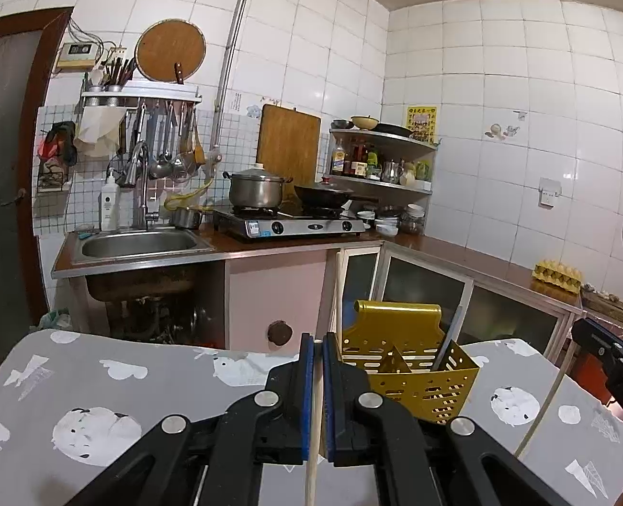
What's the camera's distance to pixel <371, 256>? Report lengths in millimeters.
1574 millimeters.
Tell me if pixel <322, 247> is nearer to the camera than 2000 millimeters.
Yep.
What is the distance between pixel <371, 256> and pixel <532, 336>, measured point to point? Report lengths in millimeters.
935 millimeters.
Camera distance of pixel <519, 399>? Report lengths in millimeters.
363 millimeters.
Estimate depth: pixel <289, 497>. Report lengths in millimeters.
215 millimeters.
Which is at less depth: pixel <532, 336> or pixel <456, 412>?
Pixel <456, 412>.
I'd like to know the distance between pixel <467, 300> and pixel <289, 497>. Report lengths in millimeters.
1271 millimeters.
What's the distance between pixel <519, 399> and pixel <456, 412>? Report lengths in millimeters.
218 millimeters.
